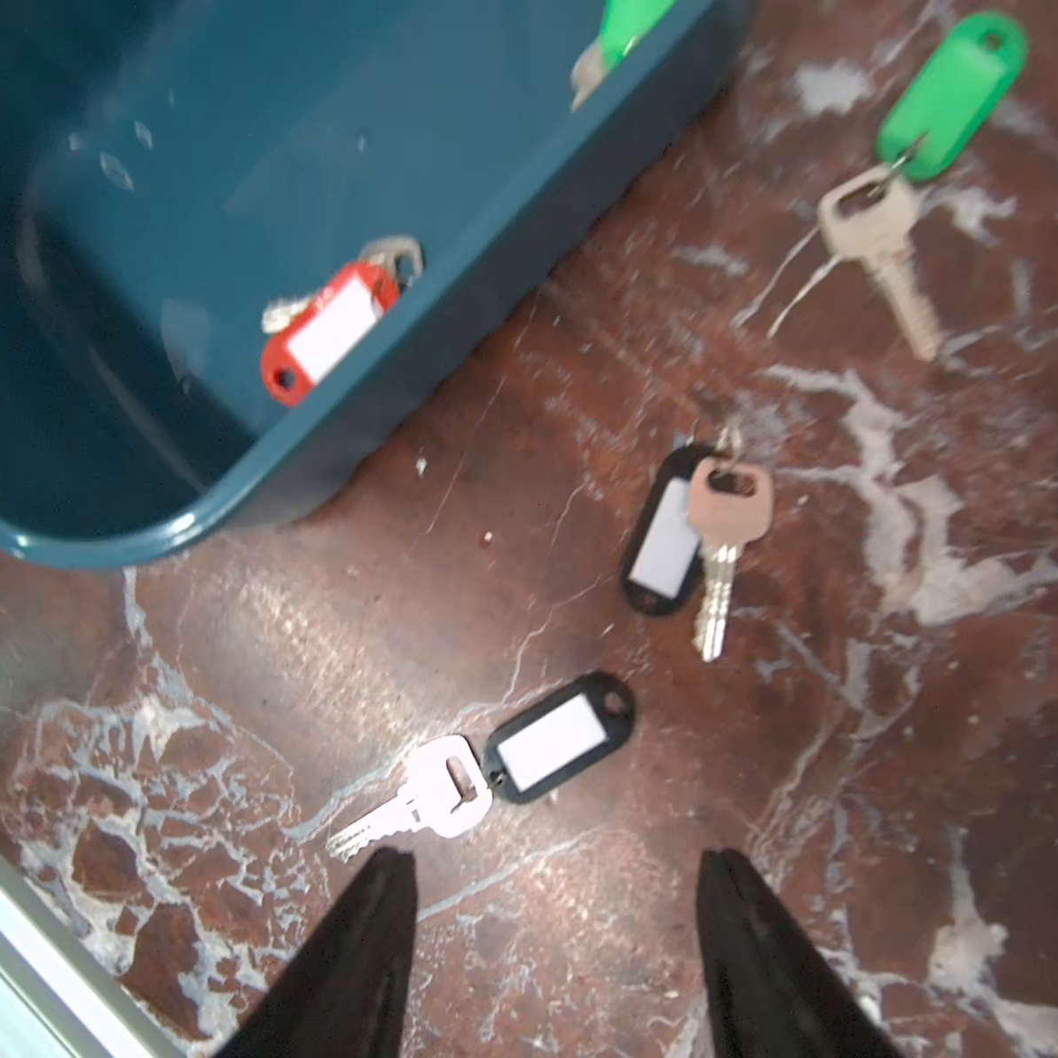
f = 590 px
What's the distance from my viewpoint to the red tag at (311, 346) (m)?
0.178 metres
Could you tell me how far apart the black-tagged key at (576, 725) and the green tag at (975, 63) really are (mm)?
207 millimetres
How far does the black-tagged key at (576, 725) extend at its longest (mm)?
47 millimetres
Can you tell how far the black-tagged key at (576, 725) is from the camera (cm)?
17.3 centimetres
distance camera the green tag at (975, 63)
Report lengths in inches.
6.5 inches
